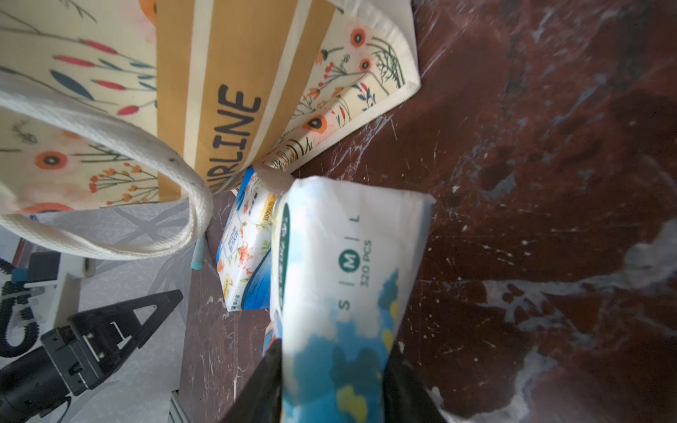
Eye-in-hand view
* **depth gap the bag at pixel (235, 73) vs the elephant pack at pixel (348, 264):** 3.6 in.
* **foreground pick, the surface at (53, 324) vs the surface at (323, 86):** The surface at (323, 86).
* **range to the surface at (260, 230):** 8.6 in.
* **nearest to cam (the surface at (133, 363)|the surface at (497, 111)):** The surface at (497, 111).
